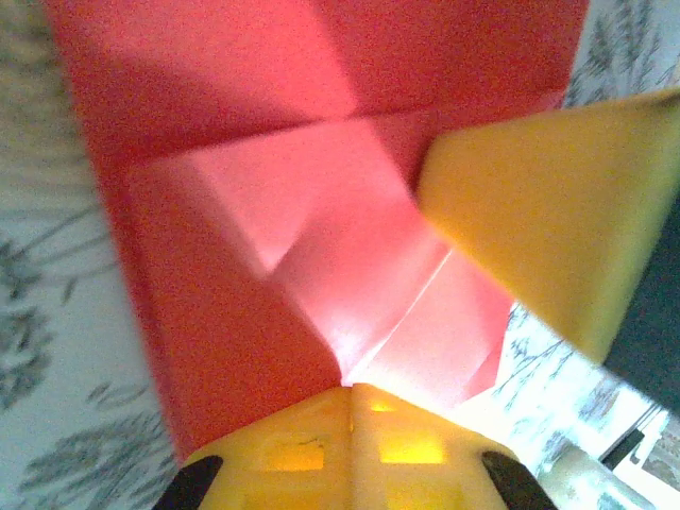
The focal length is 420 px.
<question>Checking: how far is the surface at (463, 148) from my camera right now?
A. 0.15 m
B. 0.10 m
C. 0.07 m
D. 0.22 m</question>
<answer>C</answer>
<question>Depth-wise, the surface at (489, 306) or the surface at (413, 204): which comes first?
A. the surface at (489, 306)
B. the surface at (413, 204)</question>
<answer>B</answer>
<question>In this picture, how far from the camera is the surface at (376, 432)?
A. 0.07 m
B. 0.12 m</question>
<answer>A</answer>
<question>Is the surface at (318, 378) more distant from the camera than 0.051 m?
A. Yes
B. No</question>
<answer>A</answer>
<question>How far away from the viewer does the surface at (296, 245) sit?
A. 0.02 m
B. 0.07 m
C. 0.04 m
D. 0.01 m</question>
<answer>B</answer>
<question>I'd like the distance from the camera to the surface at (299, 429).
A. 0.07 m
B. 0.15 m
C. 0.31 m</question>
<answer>A</answer>
